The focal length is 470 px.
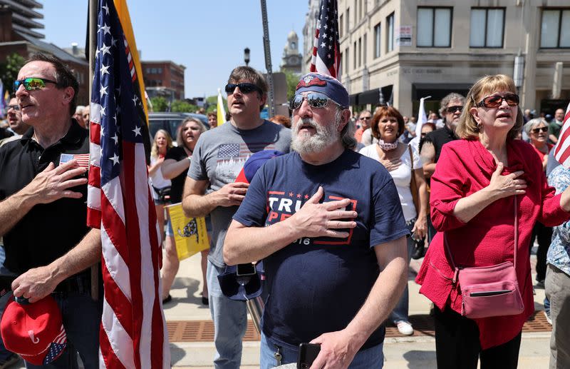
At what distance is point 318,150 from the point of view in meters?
2.10

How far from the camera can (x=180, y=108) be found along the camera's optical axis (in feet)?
245

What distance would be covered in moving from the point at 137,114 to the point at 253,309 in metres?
1.41

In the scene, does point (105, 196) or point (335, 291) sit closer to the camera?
point (335, 291)

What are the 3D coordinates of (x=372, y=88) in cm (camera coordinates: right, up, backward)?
(621, 684, -3331)

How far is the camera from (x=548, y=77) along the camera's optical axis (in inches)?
1048

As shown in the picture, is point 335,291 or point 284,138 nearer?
point 335,291

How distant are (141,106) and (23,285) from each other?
1.15 metres

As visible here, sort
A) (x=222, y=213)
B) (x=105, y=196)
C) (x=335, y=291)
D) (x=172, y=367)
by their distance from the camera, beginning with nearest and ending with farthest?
(x=335, y=291), (x=105, y=196), (x=222, y=213), (x=172, y=367)

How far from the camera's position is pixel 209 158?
131 inches

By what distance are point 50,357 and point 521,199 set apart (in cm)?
266

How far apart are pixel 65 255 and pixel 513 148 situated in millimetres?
2545

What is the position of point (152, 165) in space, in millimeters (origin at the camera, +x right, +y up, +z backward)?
(-1852, 258, -6523)

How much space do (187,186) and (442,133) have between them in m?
2.86

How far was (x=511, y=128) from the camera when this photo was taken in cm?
271

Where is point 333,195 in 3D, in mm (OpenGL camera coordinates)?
(213, -50, -2047)

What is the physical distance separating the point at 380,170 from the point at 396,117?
259 centimetres

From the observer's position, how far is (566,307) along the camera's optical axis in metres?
2.90

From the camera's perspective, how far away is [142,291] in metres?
2.57

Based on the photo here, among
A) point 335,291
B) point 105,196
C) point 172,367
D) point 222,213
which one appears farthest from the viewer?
point 172,367

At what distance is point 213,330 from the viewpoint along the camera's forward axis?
473 cm

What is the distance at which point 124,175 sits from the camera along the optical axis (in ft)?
8.35

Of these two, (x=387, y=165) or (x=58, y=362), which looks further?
(x=387, y=165)
